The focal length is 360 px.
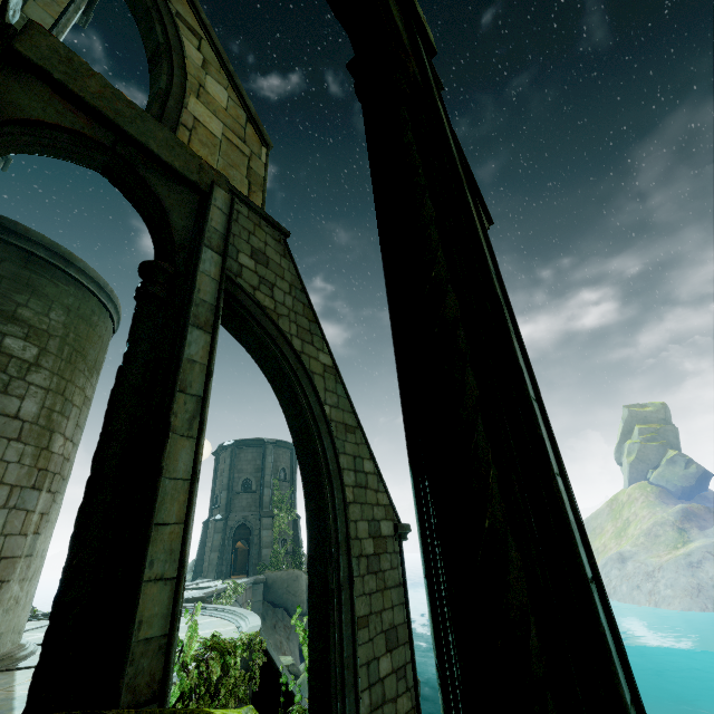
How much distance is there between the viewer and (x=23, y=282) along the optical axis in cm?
746

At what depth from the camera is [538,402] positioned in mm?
2312

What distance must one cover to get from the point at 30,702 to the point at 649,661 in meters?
39.0

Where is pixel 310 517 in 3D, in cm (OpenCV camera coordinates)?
(-84, 291, 649)

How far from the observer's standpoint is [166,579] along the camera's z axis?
149 inches

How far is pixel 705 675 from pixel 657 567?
1102 cm

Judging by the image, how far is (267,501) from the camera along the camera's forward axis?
27.4 metres

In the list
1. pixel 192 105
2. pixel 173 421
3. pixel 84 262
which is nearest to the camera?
pixel 173 421

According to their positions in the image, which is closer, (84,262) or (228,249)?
(228,249)

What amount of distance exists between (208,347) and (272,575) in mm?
23663

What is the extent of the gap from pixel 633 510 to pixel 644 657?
3175 centimetres

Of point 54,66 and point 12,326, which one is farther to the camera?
point 12,326

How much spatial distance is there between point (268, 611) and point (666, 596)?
111 ft

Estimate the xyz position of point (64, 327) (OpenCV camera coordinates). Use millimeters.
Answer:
(-6595, -666, 8039)

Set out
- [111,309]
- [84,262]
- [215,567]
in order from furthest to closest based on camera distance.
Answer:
[215,567] → [111,309] → [84,262]

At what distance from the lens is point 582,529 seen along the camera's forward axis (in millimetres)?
1968

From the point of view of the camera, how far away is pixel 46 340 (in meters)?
7.61

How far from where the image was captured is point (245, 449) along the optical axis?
29312mm

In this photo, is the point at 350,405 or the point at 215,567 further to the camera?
the point at 215,567

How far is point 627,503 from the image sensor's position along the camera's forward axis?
178 feet

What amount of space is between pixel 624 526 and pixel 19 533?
6641cm

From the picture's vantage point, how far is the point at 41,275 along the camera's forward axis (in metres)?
7.79

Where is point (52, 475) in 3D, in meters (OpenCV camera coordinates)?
(-6.42, 2.51, 7.54)
